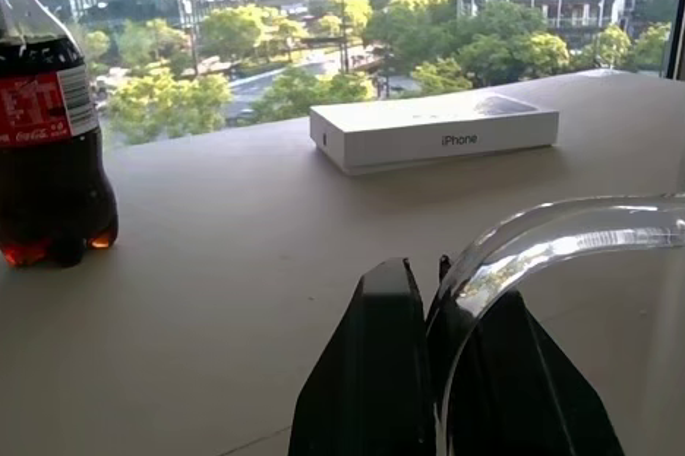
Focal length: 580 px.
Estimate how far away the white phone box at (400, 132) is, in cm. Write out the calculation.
Physical size ≈ 18.9 cm
Edge pixels: (313, 142), (557, 116)
Apparent size = √((557 − 313)² + (142 − 116)²) = 245 px
Depth = focal length × physical size / apparent size = 580 × 18.9 / 245 = 44.7 cm
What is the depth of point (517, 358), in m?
0.069
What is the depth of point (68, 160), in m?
0.269
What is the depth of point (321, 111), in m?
0.453
